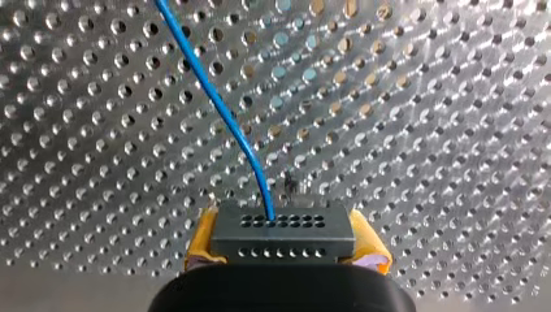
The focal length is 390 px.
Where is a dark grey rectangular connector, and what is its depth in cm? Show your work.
Position in the image: (308, 235)
Opposite edges: (213, 232), (352, 232)
Size in the image = 352 - 213 = 139 px
True size ≈ 4.0 cm
Depth = focal length × true size / size in the image = 390 × 4.0 / 139 = 11.2 cm
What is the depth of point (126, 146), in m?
0.279
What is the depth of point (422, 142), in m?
0.272
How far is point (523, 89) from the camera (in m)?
0.252
